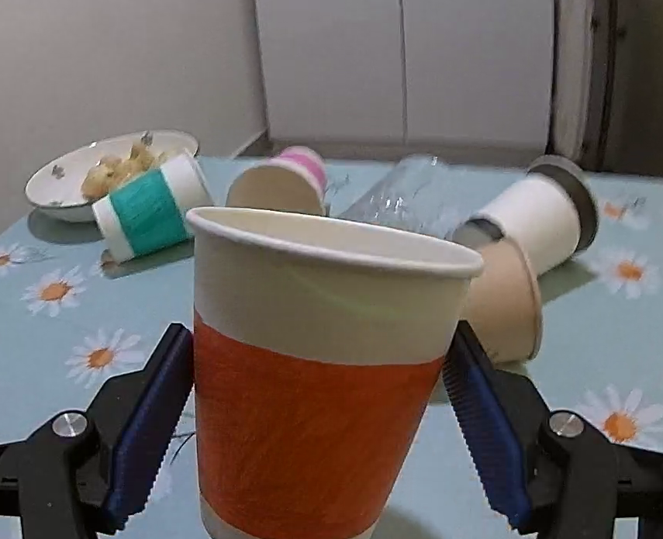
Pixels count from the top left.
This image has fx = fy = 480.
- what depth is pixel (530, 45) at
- 1311 mm
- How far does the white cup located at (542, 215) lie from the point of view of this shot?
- 283 mm
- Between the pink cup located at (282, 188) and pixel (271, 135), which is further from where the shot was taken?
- pixel (271, 135)
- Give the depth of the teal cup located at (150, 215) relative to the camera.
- 348 mm
